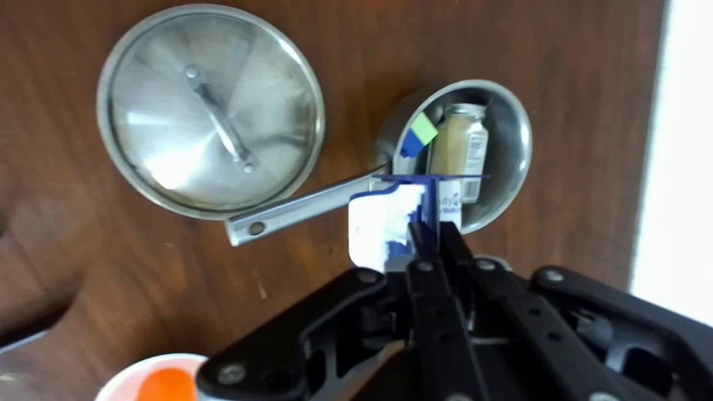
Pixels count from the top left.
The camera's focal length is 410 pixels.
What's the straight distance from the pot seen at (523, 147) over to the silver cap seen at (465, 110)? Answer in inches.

roughly 2.8 inches

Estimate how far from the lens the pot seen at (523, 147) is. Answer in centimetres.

Close to 38.5 centimetres.

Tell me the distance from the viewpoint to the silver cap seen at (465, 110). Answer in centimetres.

Estimated at 36.2 centimetres.

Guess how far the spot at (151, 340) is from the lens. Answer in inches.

Maybe 17.0 inches.

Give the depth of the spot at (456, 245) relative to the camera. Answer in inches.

I'd estimate 5.8 inches.

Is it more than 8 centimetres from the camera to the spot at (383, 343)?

yes

